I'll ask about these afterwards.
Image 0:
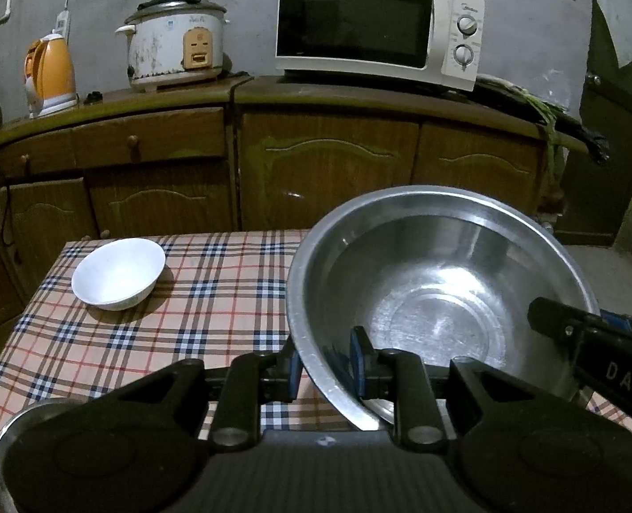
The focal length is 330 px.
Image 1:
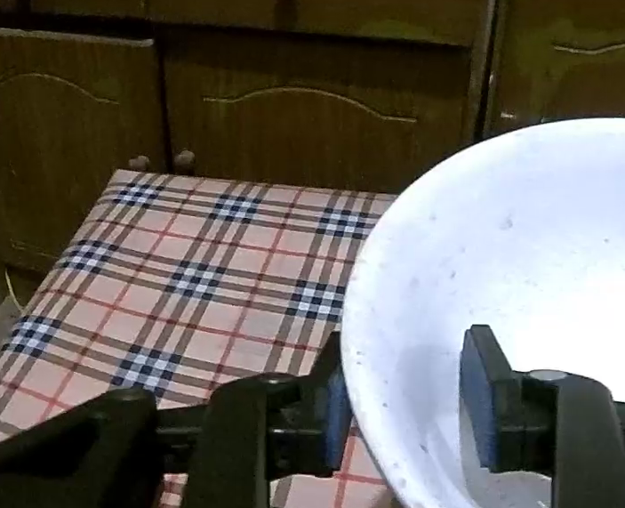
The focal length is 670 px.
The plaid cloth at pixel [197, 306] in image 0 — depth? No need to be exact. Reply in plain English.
The depth is 44 centimetres.

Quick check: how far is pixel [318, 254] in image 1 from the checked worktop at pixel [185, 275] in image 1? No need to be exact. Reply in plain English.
It comes to 11 centimetres.

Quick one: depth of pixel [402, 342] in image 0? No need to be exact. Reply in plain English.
19 centimetres.

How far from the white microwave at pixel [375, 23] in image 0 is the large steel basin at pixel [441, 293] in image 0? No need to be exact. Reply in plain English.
Approximately 64 centimetres.

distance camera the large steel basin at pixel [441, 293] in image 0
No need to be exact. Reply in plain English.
About 20 centimetres.

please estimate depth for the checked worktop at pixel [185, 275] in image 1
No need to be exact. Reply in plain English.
53 centimetres, roughly.

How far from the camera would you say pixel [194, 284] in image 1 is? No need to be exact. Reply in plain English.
About 52 centimetres from the camera.

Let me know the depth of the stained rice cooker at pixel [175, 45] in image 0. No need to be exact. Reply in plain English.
Looks like 63 centimetres.

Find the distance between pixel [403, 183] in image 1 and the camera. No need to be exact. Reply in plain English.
It's roughly 77 centimetres from the lens.

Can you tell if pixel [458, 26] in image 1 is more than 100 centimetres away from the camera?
nope

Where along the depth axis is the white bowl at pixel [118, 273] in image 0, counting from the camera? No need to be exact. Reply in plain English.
45 centimetres or so.

